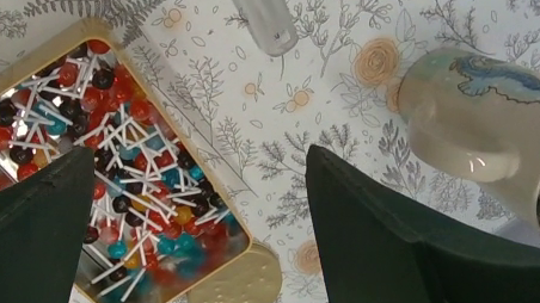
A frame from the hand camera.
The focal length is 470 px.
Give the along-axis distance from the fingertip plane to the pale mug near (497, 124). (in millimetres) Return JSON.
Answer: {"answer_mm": 85}
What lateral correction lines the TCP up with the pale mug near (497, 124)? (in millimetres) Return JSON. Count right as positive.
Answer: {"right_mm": 176}
